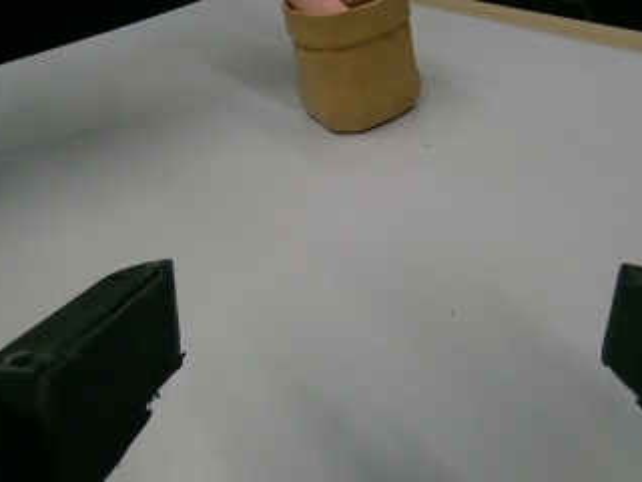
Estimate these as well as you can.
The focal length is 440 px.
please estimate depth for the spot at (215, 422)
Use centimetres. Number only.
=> 16.5
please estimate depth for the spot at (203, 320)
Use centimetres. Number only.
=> 20.0
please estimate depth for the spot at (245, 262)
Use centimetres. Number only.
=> 22.2
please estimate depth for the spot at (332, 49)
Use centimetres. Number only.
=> 25.2
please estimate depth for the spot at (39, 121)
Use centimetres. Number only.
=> 37.7
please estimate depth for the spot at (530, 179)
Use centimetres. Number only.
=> 23.3
